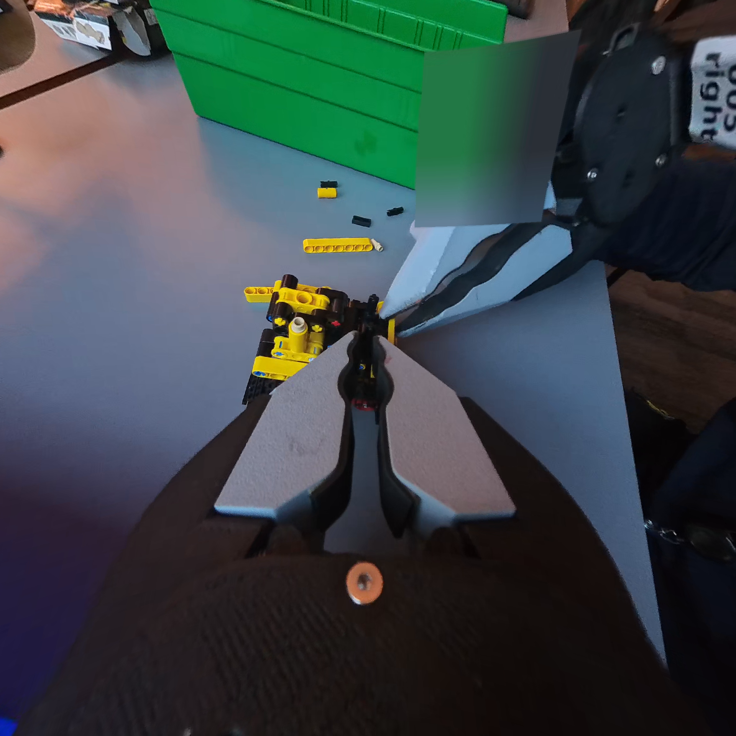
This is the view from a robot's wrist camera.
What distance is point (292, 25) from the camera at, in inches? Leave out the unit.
9.2

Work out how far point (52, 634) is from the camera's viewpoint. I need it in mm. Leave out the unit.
119

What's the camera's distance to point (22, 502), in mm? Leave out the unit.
139

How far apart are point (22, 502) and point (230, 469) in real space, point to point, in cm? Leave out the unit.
14.5

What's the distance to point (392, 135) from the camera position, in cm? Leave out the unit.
27.3

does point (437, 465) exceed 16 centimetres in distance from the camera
No.

